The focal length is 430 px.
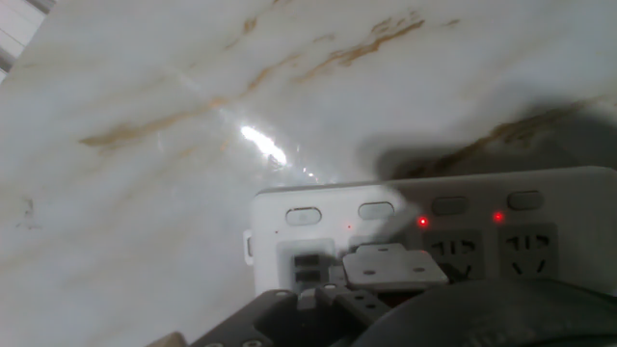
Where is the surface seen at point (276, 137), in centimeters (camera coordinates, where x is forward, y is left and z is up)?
(27.8, 2.5, 2.4)

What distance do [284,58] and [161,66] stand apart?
78 mm

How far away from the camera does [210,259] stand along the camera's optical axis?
0.281 metres

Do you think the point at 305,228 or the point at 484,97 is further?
the point at 484,97

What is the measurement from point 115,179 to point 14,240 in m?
0.076

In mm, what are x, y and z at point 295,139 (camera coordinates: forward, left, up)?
(278, 12, 23)

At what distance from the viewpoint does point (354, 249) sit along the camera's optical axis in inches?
9.74

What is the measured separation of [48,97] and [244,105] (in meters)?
0.124

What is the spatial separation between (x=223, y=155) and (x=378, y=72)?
0.112m

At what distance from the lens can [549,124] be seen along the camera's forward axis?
27.8 cm

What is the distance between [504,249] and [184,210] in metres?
0.195

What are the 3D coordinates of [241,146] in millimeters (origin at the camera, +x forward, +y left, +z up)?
(279, 47, 19)

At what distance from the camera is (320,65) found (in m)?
0.277

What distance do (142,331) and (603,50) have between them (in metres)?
0.345

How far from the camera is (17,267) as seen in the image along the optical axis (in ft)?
0.924

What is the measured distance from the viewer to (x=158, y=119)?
278mm

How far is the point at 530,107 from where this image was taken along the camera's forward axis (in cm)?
27.8

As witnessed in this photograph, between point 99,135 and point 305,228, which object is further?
point 99,135

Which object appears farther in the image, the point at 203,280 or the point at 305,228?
the point at 203,280

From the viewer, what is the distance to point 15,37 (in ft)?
0.908

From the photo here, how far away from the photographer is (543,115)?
278 mm
